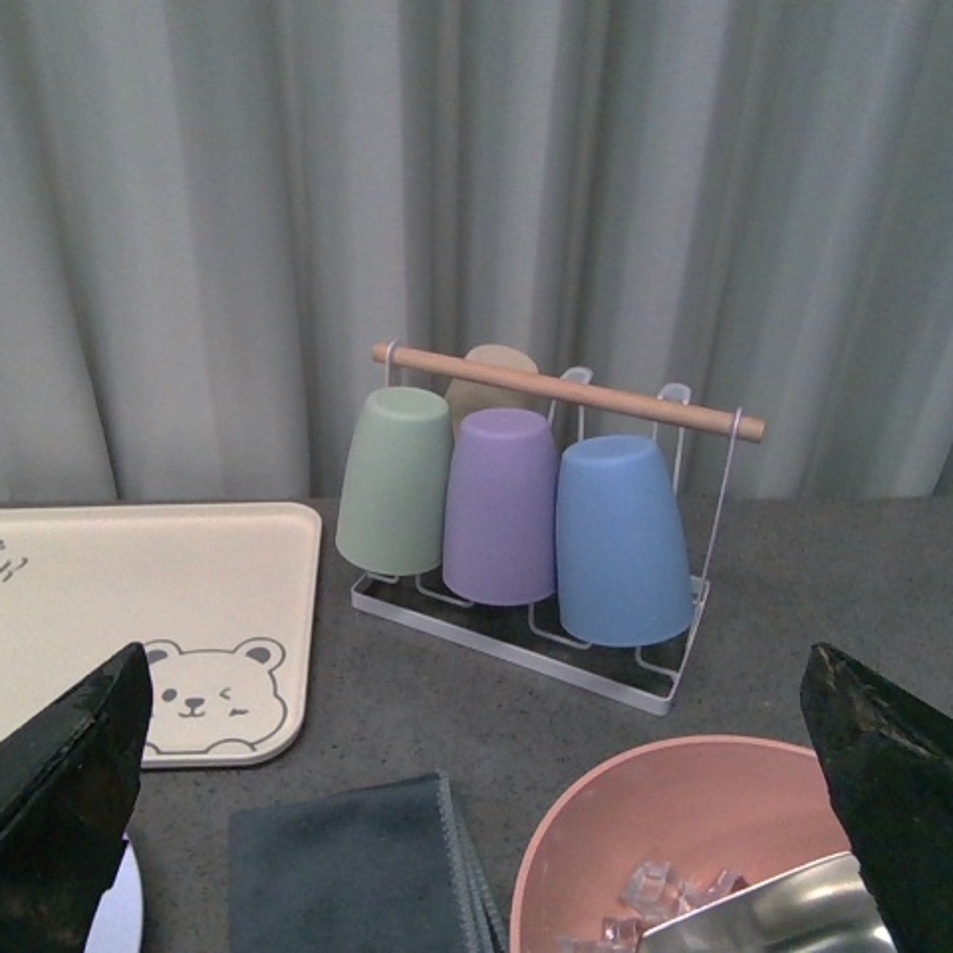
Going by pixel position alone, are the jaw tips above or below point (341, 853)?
Above.
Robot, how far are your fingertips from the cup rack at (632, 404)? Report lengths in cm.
39.9 cm.
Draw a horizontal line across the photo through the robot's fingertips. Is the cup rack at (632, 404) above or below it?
Above.
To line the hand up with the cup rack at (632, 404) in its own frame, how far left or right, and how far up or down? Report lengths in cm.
Right 13.1 cm, down 12.3 cm.
